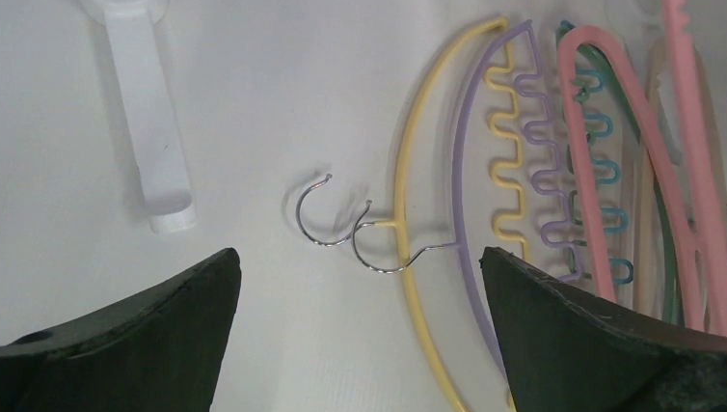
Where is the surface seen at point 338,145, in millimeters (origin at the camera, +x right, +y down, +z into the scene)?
(-20, -49, 335)

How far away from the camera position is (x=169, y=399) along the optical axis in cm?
9.5

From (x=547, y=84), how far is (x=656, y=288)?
0.22 meters

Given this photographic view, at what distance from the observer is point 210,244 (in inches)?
11.54

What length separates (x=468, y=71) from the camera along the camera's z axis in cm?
38.5

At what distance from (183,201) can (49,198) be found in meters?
0.09

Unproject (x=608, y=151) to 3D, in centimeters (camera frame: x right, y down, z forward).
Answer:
(24.4, -5.5, 40.8)

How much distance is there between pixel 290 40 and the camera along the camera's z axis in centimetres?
34.3

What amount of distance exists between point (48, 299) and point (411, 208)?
258 mm

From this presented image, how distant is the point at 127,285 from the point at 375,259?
6.84 inches

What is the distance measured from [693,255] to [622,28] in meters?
0.25

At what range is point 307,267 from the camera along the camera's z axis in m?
0.31

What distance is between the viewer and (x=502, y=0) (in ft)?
1.37

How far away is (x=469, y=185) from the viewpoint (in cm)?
36.1

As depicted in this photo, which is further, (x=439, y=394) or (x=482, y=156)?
(x=482, y=156)

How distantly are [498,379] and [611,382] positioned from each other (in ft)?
0.95

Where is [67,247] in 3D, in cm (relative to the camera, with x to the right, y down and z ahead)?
(-19.3, 2.7, 26.9)

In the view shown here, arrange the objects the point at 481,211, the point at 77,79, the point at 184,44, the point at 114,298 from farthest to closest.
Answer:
1. the point at 481,211
2. the point at 184,44
3. the point at 77,79
4. the point at 114,298

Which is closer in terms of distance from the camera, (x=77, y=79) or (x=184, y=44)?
(x=77, y=79)

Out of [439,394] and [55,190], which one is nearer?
[55,190]

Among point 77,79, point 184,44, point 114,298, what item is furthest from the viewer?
point 184,44

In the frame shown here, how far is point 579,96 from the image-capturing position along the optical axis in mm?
413

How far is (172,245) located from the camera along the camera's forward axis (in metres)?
0.29
